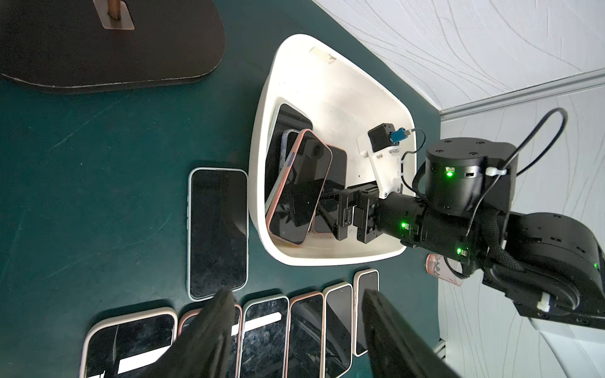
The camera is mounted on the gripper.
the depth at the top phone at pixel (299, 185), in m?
0.296 meters
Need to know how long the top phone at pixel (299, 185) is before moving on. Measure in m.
0.145 meters
